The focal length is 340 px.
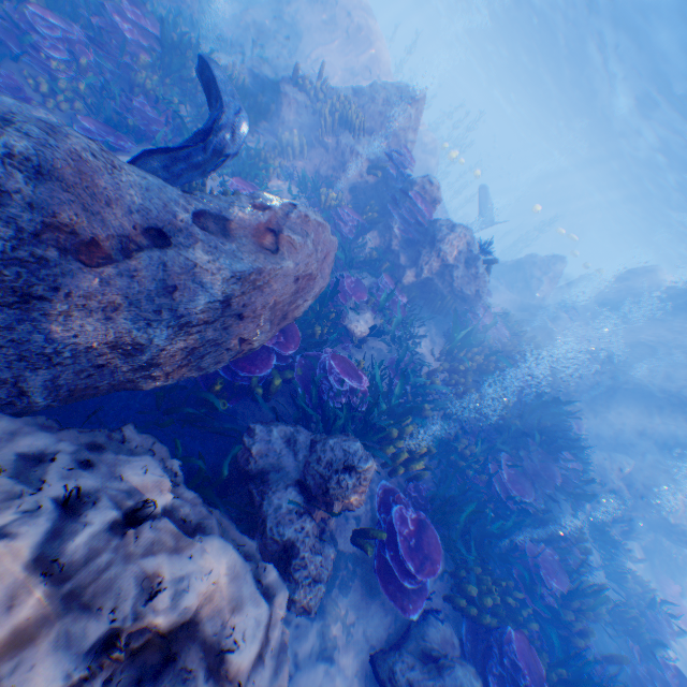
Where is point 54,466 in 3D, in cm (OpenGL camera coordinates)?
(-159, -68, -189)

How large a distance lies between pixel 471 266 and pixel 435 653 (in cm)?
862

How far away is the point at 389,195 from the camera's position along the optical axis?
9750mm

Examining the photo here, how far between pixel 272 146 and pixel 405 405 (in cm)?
896

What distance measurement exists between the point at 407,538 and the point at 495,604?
2802 millimetres

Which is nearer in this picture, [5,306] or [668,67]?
[5,306]

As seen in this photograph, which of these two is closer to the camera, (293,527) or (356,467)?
(293,527)

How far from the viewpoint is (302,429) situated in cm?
493

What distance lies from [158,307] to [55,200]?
4.11ft

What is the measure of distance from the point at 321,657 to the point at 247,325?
4.52 metres

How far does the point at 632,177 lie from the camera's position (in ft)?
91.4

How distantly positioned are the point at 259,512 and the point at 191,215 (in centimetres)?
374

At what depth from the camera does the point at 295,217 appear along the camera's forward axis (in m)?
5.48

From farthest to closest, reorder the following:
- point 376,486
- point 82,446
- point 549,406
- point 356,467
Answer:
1. point 549,406
2. point 376,486
3. point 356,467
4. point 82,446

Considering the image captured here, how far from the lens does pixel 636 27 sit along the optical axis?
15.3 meters

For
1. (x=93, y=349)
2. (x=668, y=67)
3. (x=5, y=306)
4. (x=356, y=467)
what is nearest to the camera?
(x=5, y=306)

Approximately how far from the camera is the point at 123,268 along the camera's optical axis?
3.57 metres

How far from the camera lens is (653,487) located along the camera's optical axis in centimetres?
1352

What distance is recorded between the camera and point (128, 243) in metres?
3.69

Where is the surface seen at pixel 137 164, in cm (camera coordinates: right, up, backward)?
(-287, 250, -480)

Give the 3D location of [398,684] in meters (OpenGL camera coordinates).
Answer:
(0.73, -4.51, -4.55)

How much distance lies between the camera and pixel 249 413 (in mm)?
5777
